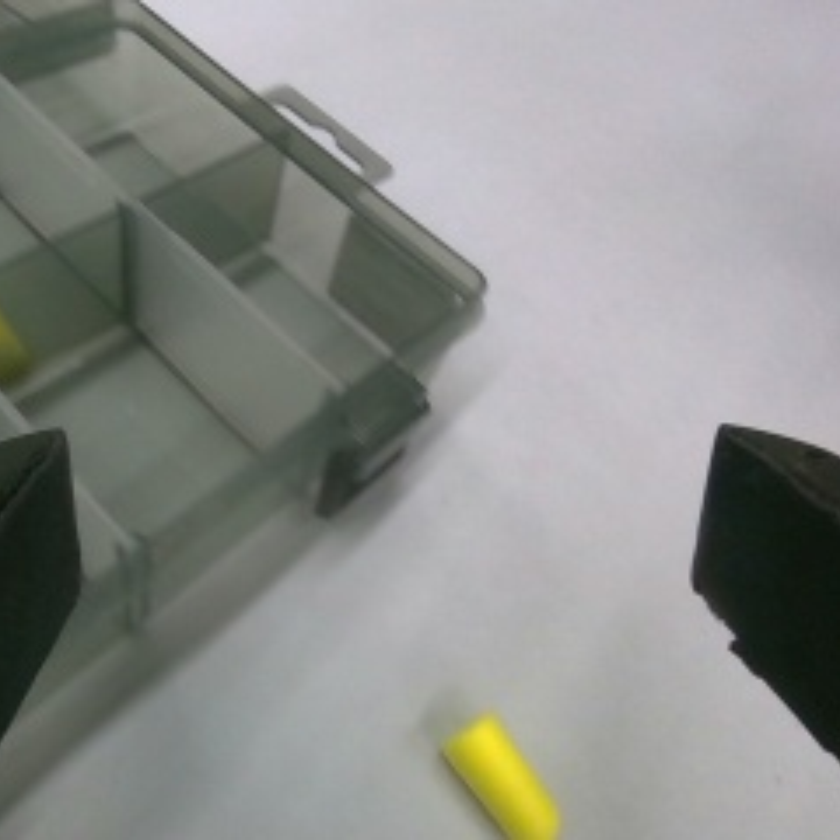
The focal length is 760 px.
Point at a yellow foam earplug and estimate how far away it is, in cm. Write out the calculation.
Location: (484, 757)
Edges: (483, 800), (529, 769)
Apparent size = √((529 - 483)² + (800 - 769)²) = 55 px
Physical size ≈ 1.1 cm
Depth = focal length · physical size / apparent size = 760 · 1.1 / 55 = 15.2 cm
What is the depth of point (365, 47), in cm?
28.6
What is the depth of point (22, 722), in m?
0.141
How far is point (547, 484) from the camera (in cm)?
19.4
